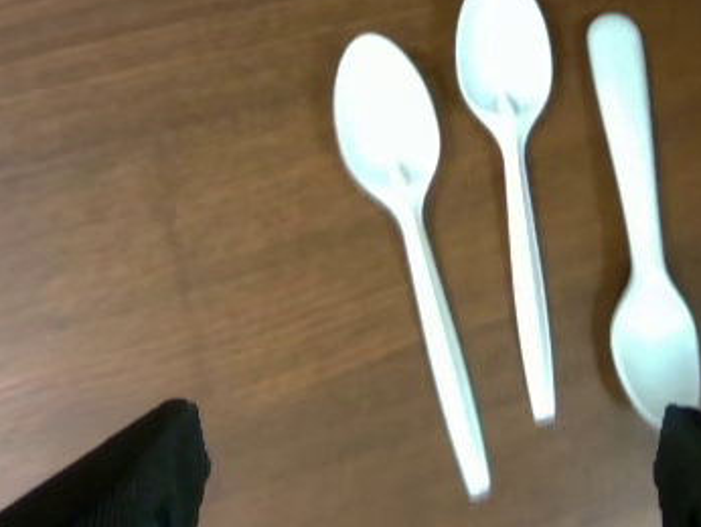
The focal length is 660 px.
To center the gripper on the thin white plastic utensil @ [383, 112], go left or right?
I'm going with left.
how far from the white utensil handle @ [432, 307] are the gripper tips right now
Close to 145mm.
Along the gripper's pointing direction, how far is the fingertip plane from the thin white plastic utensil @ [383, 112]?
158mm forward.
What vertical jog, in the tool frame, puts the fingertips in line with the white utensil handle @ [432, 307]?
Move 66mm down.
